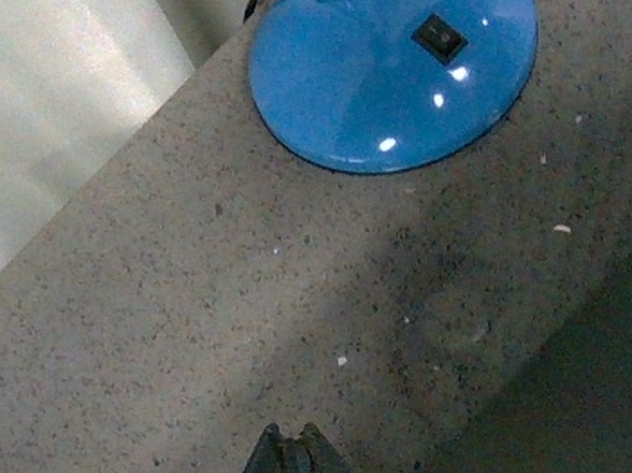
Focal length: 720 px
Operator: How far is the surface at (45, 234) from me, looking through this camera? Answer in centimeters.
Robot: Maybe 38.0 centimeters.
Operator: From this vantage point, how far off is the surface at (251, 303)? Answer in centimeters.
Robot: 33.3 centimeters or so.
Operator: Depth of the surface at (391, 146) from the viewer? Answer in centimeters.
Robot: It's about 33.7 centimeters away.
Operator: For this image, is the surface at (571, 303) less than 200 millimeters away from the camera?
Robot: no
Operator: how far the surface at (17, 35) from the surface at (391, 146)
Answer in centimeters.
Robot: Around 17.6 centimeters.
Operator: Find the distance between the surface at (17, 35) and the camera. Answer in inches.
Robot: About 12.5 inches.
